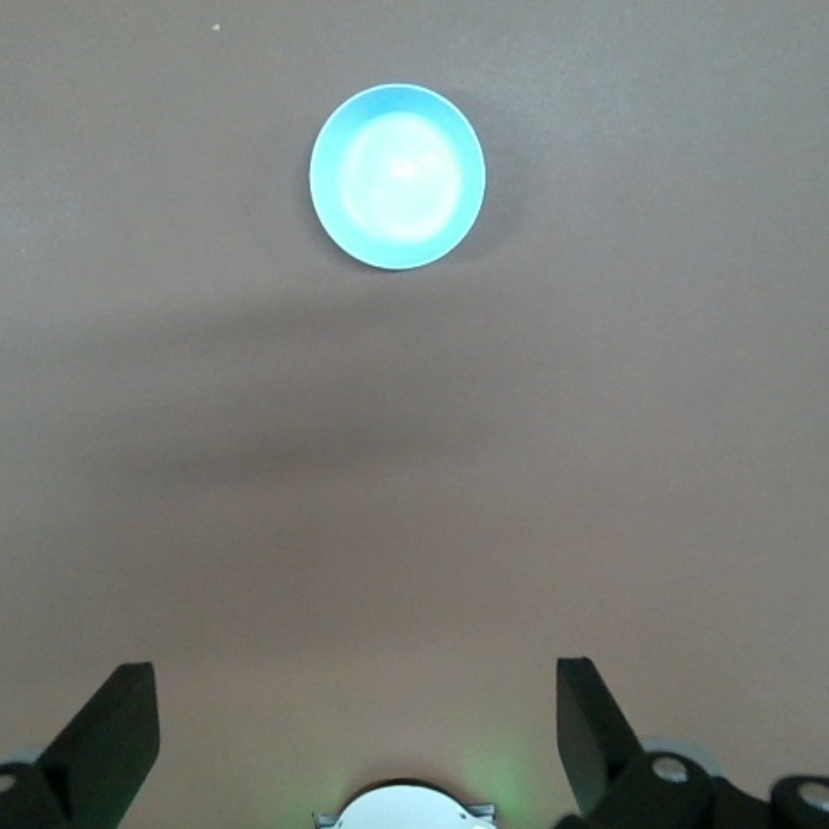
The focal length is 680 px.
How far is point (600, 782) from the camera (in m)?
0.116
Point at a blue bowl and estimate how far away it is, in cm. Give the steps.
Pixel: (395, 174)
Endpoints: (397, 85), (397, 269)
Apparent span = 269 − 85 = 184 px
Actual span ≈ 12.3 cm
Distance = focal length × actual span / apparent span = 680 × 12.3 / 184 = 45.5 cm
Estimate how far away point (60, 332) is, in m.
0.549
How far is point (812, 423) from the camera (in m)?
0.545
